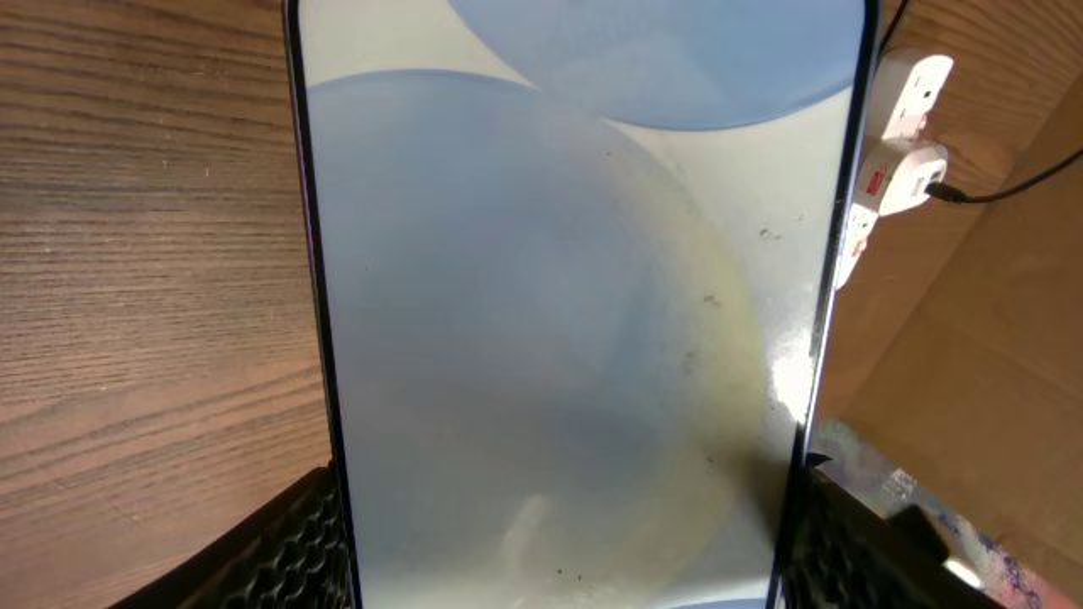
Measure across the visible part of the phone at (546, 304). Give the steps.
True span ≈ 7.2 cm
Edges: (317, 304), (830, 304)
Span in the image = 830 - 317 = 513 px
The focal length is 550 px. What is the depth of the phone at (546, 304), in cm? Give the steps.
Depth = focal length * true span / span in the image = 550 * 7.2 / 513 = 7.7 cm
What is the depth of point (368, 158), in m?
0.07
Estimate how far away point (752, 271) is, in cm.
7.6
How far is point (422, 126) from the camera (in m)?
0.07
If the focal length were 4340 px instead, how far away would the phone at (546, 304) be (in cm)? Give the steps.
Depth = focal length * true span / span in the image = 4340 * 7.2 / 513 = 60.9 cm
